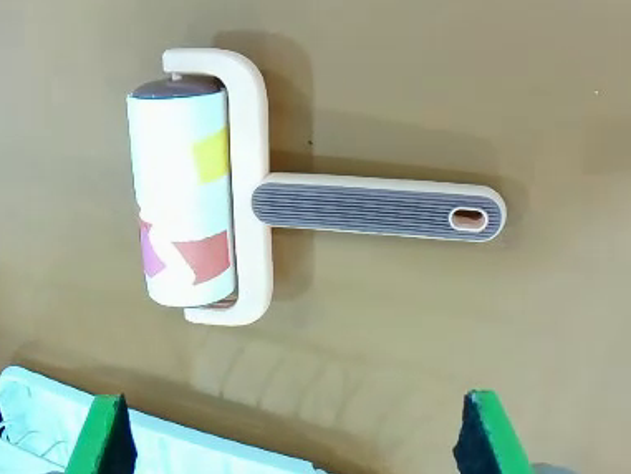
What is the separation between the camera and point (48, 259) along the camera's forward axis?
14.90 inches

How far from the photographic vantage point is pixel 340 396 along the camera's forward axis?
13.49 inches

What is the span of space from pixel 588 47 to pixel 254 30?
0.15 meters

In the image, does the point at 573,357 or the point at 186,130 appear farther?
the point at 573,357

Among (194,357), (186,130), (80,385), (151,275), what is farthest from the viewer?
(80,385)

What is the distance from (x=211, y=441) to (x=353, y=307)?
13.7 cm

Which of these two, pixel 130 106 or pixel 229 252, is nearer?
pixel 130 106

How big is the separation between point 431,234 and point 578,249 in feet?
0.24

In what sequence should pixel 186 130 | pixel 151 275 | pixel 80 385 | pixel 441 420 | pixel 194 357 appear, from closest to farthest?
pixel 186 130 < pixel 151 275 < pixel 441 420 < pixel 194 357 < pixel 80 385

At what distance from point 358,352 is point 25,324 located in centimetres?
25.7

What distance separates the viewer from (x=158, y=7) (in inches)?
11.36

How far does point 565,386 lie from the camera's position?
0.29m

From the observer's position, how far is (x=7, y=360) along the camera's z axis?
1.443ft

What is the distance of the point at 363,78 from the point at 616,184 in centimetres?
12.7

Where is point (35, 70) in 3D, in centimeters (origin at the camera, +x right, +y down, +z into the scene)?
(-16.8, -10.1, 32.6)

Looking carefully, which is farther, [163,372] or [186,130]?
[163,372]

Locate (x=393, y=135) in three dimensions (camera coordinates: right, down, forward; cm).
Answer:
(3.6, -4.8, 27.6)

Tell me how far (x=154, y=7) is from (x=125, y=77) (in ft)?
0.14

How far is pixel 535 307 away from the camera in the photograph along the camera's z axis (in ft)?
0.94

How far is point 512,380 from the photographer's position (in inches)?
11.97

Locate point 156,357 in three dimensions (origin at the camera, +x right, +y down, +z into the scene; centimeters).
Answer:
(-10.4, 7.8, 37.8)

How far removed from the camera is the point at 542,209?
0.27 metres

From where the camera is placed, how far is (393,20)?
25.7cm
